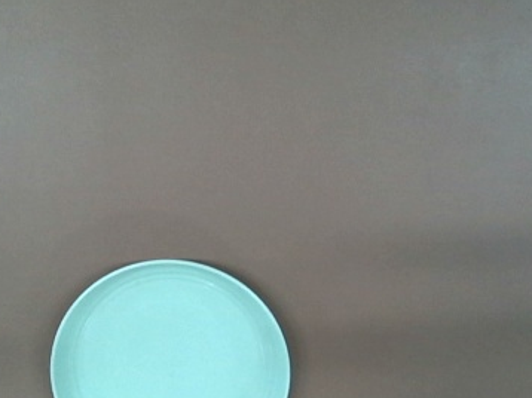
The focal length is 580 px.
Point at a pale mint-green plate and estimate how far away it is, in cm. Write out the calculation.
Pixel: (171, 373)
Edges: (51, 372), (289, 372)
Size in the image = 289 - 51 = 238 px
Physical size ≈ 19.8 cm
Distance = focal length · physical size / size in the image = 580 · 19.8 / 238 = 48.3 cm
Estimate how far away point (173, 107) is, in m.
0.454
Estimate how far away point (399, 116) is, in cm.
45.2
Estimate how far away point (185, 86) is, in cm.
45.1
